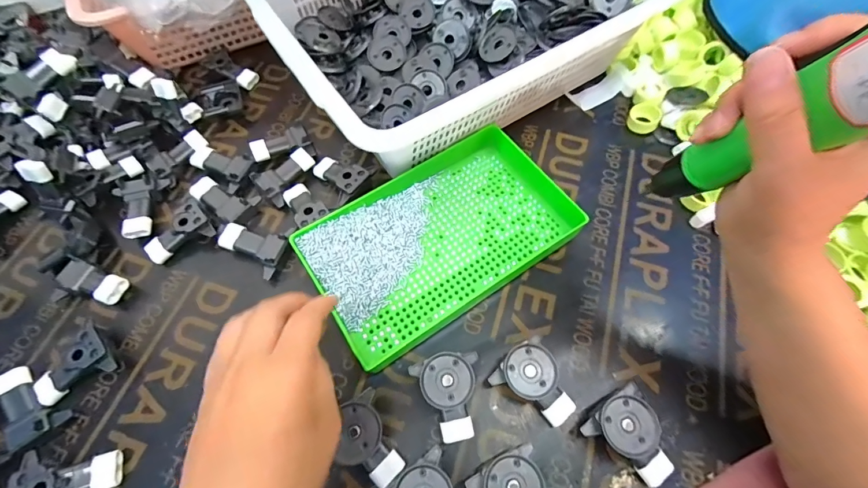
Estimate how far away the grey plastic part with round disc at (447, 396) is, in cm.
31.5
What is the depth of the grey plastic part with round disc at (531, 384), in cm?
31.6
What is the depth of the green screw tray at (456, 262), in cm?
37.4
